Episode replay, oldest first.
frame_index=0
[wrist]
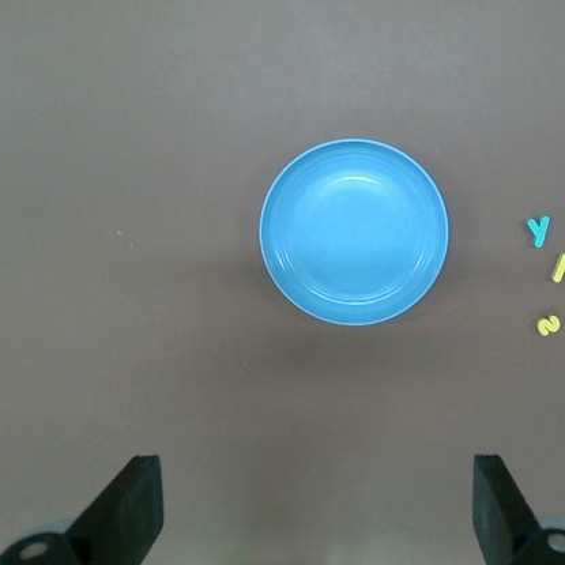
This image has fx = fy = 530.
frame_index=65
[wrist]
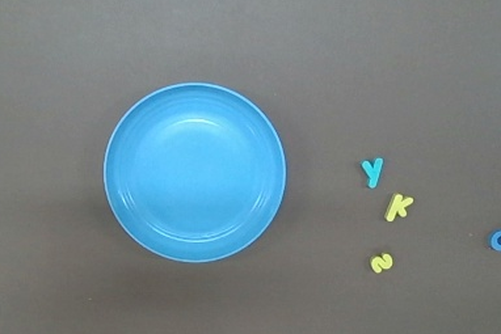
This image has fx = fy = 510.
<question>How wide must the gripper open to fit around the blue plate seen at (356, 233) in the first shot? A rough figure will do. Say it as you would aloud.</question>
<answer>One hundred ninety-eight millimetres</answer>
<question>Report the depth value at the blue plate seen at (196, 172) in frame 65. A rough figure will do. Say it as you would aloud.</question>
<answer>Five hundred sixty-eight millimetres</answer>
